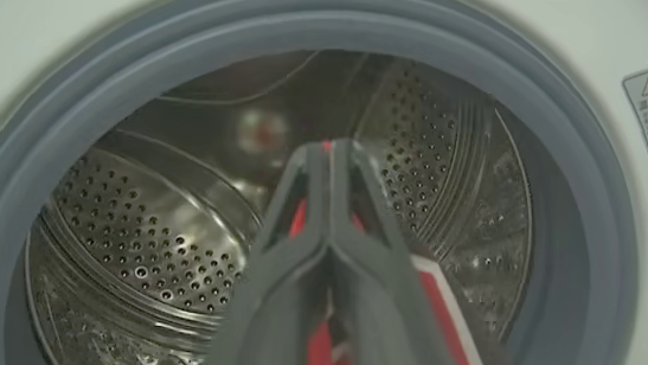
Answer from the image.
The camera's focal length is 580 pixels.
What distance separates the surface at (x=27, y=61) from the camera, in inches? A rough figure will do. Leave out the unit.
9
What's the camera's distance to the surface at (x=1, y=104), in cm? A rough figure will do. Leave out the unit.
23
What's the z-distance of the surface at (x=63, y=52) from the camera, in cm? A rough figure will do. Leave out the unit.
23
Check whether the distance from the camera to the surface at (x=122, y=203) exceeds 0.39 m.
Yep
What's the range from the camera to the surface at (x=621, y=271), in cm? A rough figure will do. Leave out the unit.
31
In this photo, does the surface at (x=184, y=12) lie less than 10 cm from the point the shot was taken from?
Nope
